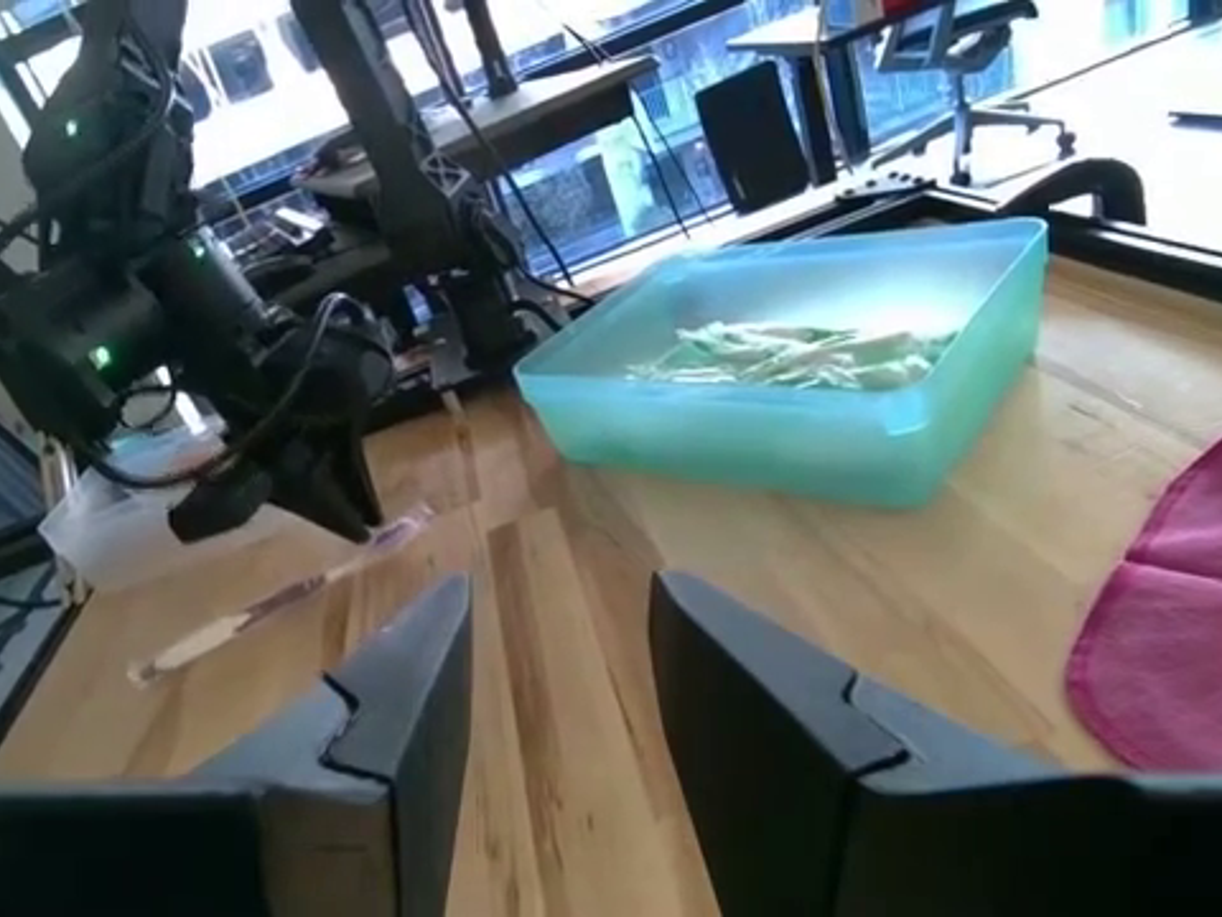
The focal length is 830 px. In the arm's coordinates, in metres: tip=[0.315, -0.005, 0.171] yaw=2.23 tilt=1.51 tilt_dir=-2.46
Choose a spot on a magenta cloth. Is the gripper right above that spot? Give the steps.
Magenta cloth: pixel (1182, 650)
Going straight down, the gripper lands: below the picture
Error right in the picture ≈ 0.161 m
Error up in the picture ≈ 0.127 m
Picture right, in the arm's axes = (cos(yaw), sin(yaw)) = (cos(2.23), sin(2.23)) = (-0.612, 0.790)
Picture up, in the arm's axes = (-sin(yaw), cos(yaw)) = (-0.790, -0.612)
Move = error right * picture right + error up * picture up = 0.161 * (-0.612, 0.790) + 0.127 * (-0.790, -0.612) = (-0.199, 0.049) m
New position = tip + move = (0.315, -0.005) + (-0.199, 0.049) = (0.116, 0.044) m
Length of the move = sqrt((-0.199)^2 + 0.049^2) = 0.205 m
Lined up (within 0.02 m)? 0.205 >= 0.02, so no
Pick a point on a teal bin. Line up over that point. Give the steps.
Teal bin: pixel (861, 447)
Going straight down, the gripper lands: below the picture
Error right in the picture ≈ 0.112 m
Error up in the picture ≈ 0.249 m
Picture right, in the arm's axes = (cos(yaw), sin(yaw)) = (cos(2.23), sin(2.23)) = (-0.612, 0.790)
Picture up, in the arm's axes = (-sin(yaw), cos(yaw)) = (-0.790, -0.612)
Move = error right * picture right + error up * picture up = 0.112 * (-0.612, 0.790) + 0.249 * (-0.790, -0.612) = (-0.265, -0.064) m
New position = tip + move = (0.315, -0.005) + (-0.265, -0.064) = (0.050, -0.069) m
Length of the move = sqrt((-0.265)^2 + (-0.064)^2) = 0.273 m
Lined up already (within 0.02 m)? 0.273 >= 0.02, so no
